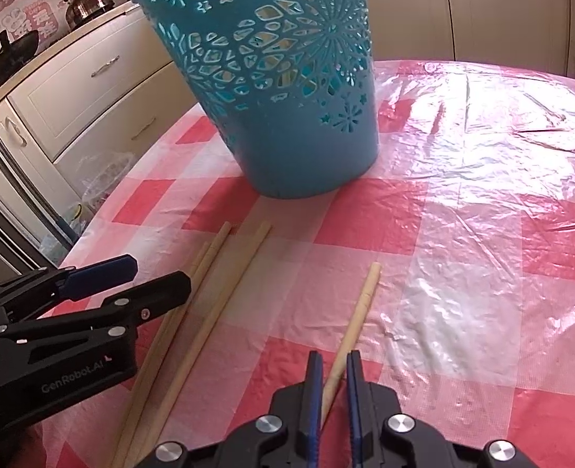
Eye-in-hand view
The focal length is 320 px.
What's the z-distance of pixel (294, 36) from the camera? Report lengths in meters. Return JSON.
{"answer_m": 0.129}
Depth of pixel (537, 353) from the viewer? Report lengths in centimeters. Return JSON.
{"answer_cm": 9.4}
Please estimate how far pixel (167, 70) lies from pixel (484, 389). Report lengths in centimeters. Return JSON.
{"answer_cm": 153.8}
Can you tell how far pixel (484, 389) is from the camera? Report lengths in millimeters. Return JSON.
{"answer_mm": 95}
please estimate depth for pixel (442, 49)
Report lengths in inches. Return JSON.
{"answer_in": 32.7}
